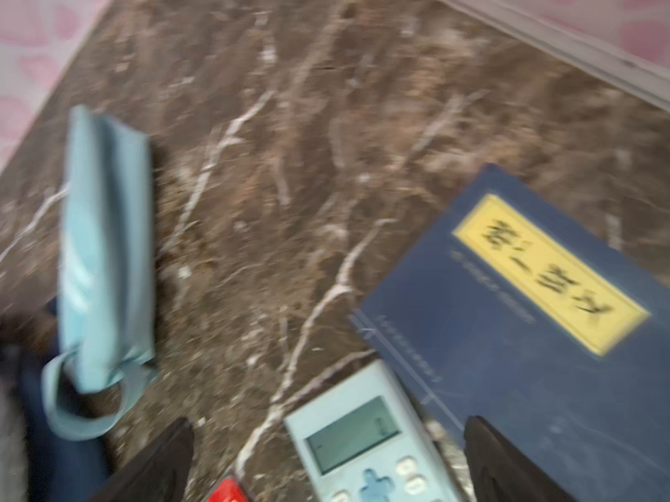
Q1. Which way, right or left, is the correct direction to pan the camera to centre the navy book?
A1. right

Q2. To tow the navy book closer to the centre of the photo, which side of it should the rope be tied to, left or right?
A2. left

